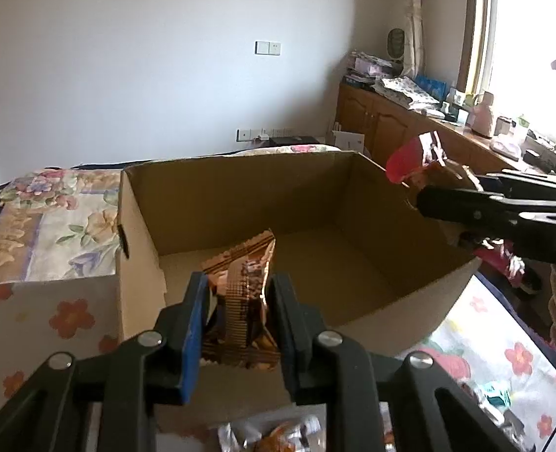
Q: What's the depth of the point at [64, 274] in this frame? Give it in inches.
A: 23.0
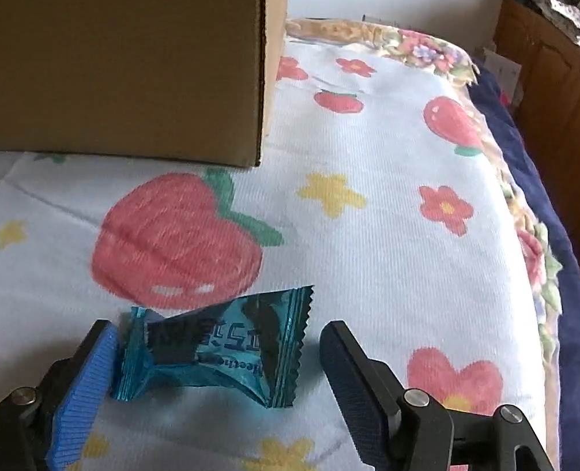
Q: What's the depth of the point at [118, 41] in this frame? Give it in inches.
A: 4.8
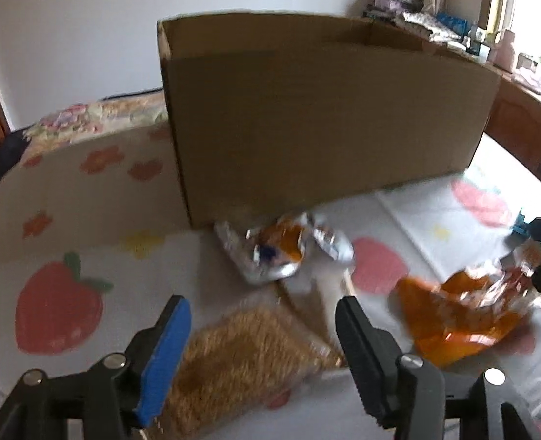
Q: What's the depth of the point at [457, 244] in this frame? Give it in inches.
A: 8.2
